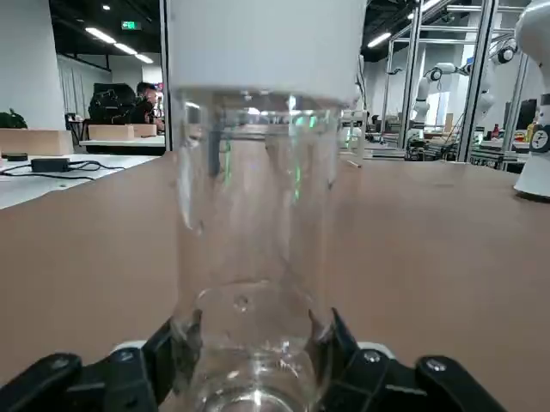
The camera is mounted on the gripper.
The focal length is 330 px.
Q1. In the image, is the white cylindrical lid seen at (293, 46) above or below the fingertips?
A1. above

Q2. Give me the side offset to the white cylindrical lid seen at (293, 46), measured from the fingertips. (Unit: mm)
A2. right: 13 millimeters

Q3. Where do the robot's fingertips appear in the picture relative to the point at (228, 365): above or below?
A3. above

